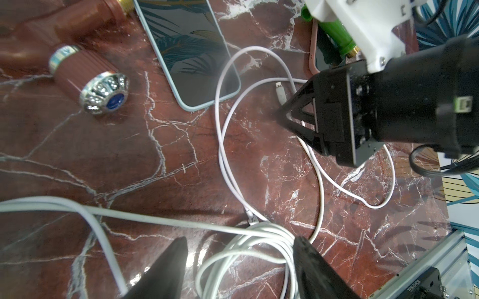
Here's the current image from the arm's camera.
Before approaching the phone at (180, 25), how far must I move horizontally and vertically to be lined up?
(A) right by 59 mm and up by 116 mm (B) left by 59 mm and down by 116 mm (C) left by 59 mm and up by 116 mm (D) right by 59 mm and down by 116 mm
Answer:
(C) left by 59 mm and up by 116 mm
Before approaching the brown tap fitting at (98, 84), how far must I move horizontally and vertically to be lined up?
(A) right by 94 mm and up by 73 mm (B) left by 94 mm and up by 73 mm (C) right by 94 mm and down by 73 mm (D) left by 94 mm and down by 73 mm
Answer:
(B) left by 94 mm and up by 73 mm
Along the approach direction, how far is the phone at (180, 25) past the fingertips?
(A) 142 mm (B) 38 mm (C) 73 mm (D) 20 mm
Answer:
(A) 142 mm
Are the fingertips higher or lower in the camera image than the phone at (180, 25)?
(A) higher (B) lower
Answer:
(B) lower
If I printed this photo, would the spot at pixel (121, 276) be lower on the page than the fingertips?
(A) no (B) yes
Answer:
(B) yes
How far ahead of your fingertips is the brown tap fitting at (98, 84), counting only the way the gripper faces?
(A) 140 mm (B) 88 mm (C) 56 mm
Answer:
(C) 56 mm
